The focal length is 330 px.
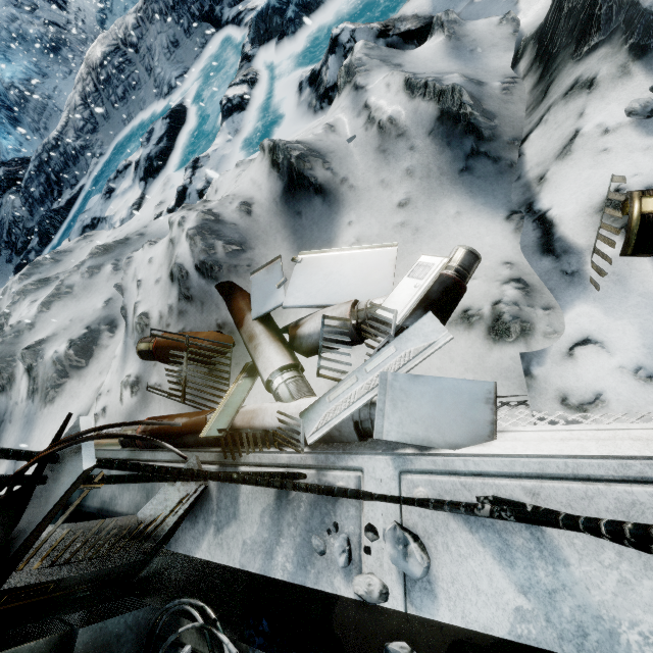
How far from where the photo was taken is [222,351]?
255cm

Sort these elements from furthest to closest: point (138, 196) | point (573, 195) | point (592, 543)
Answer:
point (138, 196) → point (573, 195) → point (592, 543)

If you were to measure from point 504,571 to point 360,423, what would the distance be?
82 centimetres

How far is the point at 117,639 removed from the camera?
1.87 m

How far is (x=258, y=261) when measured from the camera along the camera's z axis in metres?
3.13

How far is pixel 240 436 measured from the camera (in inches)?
84.0

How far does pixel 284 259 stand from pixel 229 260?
0.56m

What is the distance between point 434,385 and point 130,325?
3.60 m

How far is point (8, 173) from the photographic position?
537 inches

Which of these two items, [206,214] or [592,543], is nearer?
[592,543]

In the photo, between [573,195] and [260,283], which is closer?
[573,195]

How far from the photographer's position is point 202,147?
25.6 feet

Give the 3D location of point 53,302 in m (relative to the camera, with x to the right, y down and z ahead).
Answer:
(-4.82, -0.42, 5.77)

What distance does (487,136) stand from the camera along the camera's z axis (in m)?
2.41

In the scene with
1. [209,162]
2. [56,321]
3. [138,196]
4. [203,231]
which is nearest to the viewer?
[203,231]

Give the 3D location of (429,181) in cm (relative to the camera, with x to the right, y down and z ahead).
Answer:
(80, -114, 255)

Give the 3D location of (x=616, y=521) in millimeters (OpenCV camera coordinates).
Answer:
(824, 554, 926)

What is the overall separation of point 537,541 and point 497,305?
3.56 ft

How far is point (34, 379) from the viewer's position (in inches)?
189

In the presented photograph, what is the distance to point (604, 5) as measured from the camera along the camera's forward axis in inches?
73.0

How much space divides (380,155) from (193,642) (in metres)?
3.64

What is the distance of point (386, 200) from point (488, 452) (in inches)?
81.5

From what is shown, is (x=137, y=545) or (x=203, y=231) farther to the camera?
(x=203, y=231)
